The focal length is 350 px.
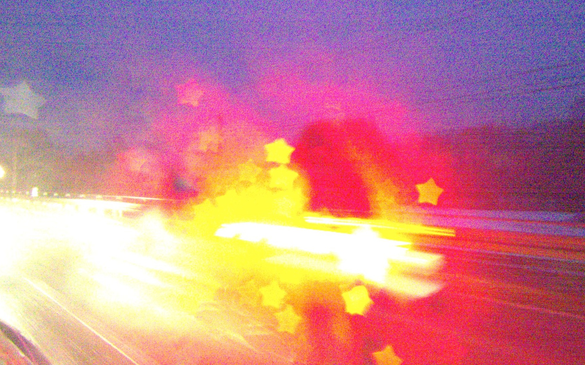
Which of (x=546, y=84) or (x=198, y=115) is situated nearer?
(x=198, y=115)

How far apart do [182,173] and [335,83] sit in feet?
5.99

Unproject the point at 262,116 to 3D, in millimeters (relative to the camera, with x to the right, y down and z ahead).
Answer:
(-225, -482, 2629)

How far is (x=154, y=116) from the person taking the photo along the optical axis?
3.03 meters

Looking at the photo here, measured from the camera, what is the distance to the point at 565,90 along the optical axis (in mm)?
6505

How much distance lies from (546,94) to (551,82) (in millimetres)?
241

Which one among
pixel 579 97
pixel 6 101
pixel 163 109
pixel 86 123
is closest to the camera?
pixel 163 109

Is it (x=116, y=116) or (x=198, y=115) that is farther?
(x=116, y=116)

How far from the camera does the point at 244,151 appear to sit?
130 inches

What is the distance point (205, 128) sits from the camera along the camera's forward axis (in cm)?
311

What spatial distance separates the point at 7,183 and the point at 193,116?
3901 centimetres

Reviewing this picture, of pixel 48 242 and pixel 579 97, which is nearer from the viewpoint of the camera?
pixel 48 242

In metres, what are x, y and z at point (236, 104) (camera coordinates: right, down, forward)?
(-0.44, -0.60, 2.80)

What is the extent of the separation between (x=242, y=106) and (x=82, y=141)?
1663mm

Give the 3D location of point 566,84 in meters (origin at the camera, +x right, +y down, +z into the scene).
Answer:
(5.13, -1.79, 6.36)

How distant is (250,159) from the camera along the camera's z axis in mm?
3296

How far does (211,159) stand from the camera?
11.1 feet

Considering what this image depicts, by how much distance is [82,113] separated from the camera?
3.18m

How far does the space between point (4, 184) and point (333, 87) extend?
41066 mm

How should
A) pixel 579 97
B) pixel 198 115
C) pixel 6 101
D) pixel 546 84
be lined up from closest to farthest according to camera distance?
pixel 198 115 < pixel 546 84 < pixel 6 101 < pixel 579 97

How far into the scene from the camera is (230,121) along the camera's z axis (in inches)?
115

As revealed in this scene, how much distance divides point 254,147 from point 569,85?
6447mm

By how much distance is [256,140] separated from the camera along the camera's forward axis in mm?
3069
